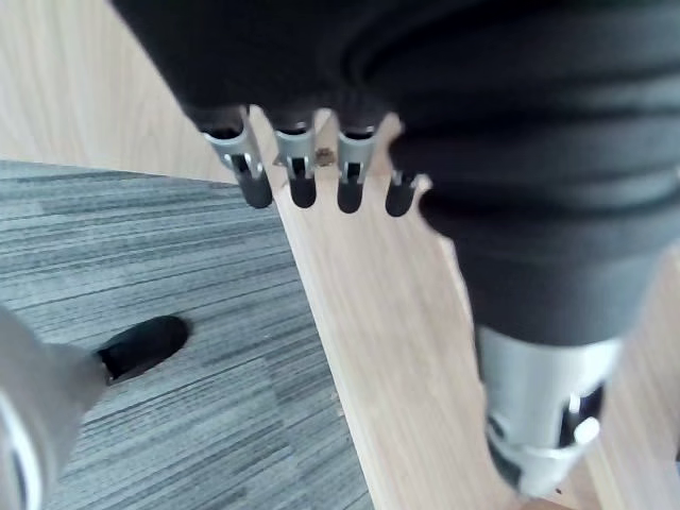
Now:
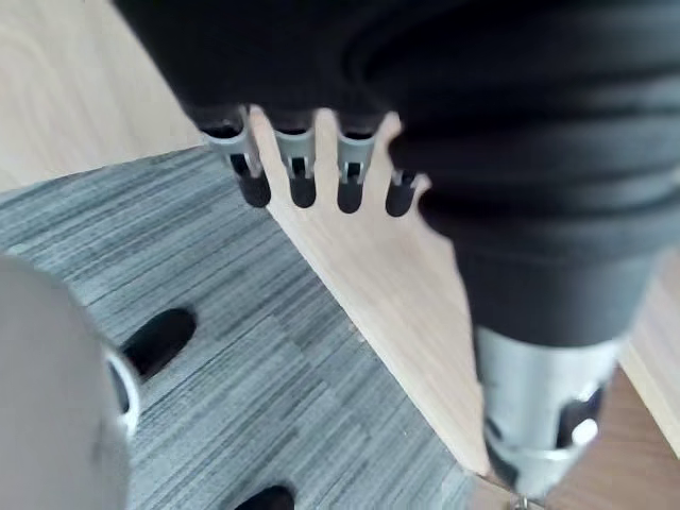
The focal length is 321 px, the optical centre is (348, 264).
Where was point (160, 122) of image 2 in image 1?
hidden
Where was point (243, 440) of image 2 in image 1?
[188, 483]
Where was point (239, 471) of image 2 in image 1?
out of view
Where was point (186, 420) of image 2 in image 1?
[141, 440]
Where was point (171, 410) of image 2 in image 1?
[131, 424]
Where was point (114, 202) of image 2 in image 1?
[163, 207]
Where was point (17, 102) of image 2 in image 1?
[137, 106]
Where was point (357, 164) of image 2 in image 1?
on the gripper
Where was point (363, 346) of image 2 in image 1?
[340, 421]
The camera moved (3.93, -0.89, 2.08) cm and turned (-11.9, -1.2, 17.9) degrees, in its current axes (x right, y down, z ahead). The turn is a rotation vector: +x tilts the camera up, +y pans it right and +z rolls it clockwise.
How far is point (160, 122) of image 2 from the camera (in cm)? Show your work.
Match in image 1: hidden, so can't triangulate
Depth by eye ≈ 43.1 cm
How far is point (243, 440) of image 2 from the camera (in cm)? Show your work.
Match in image 1: (188, 483)
Lens distortion: small
Without the rotation = (188, 483) rotated by (11.9, 1.2, -17.9) degrees = (270, 427)
Shift in x = 270 - 243 = 27 px
Pixels from centre = 270 - 348 = -78 px
Depth = (focal length * move right - pixels from centre * move ahead) / shift = (321 * 3.93 - (-78) * 2.08) / 27 = (1261.53 - (-162.24)) / 27 = 1423.77 / 27 = 52.7 cm
